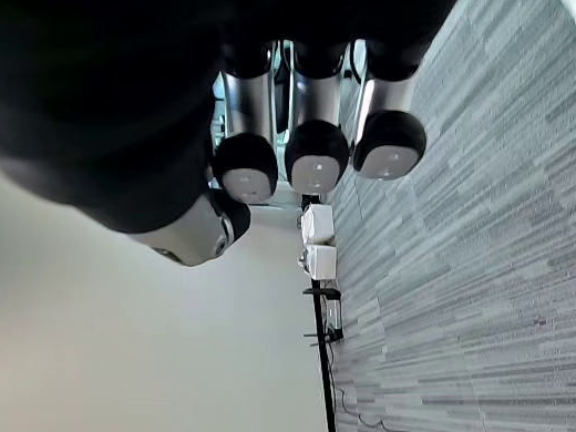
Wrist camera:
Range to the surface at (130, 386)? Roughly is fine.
1.6 m.
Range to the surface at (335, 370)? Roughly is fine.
2.1 m.
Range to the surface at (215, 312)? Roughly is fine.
1.8 m.
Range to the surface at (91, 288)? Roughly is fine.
1.7 m.
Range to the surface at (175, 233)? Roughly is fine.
0.1 m.
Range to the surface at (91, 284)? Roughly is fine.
1.7 m.
